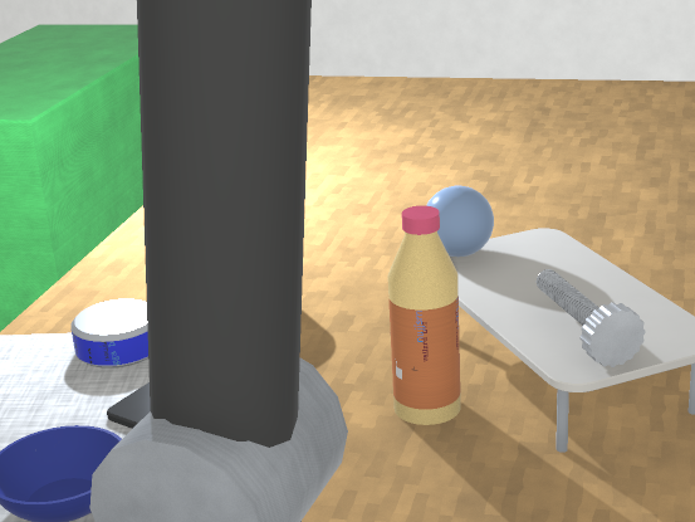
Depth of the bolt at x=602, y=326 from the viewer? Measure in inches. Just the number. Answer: 35.6
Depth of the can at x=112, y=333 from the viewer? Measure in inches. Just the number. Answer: 43.6
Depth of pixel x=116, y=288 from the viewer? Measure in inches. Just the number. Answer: 50.6
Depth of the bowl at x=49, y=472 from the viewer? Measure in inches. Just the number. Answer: 37.3
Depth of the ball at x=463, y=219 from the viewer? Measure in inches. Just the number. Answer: 42.9
